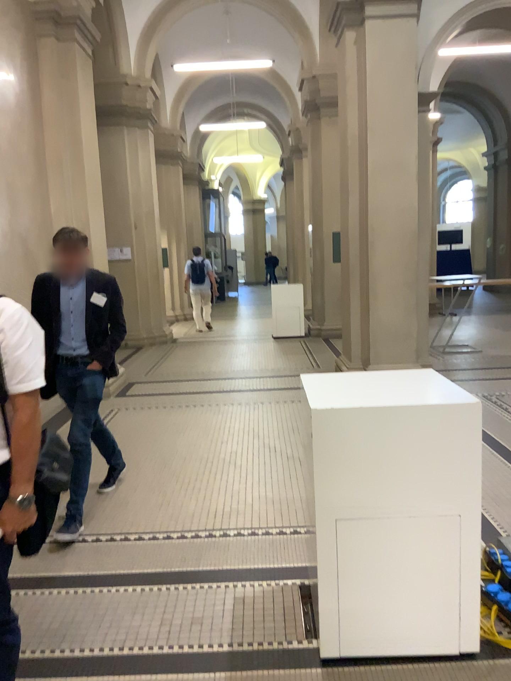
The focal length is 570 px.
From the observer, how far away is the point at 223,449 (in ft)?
14.7

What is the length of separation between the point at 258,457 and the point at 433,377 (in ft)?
7.26

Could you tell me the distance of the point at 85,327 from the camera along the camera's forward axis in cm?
345

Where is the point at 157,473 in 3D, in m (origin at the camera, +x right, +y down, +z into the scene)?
(-0.69, 1.00, 4.05)

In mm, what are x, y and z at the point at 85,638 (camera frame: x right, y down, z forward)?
(-694, 1254, 2332)

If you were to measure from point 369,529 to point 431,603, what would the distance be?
372 millimetres

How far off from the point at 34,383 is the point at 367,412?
1.12 m

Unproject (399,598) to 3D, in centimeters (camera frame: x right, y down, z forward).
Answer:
(54, 99, 212)

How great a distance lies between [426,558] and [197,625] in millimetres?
1005

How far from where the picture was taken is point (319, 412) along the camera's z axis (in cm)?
206

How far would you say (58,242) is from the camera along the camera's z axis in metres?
3.24

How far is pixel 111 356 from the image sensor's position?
11.6ft

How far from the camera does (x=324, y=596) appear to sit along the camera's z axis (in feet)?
7.05

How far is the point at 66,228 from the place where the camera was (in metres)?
3.31

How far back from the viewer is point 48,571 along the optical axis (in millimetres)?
2809

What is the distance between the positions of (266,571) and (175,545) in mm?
558

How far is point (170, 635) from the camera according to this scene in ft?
7.64

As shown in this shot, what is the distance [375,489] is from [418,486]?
0.15 metres
